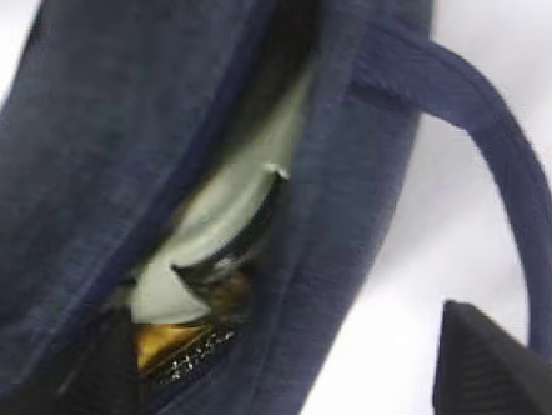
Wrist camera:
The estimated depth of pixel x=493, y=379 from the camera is 92 mm.
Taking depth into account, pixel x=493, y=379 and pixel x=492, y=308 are 220 mm apart.
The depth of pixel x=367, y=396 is 305 mm.
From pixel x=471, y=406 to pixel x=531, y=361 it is 13 mm.
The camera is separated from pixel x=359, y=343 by 308 mm.
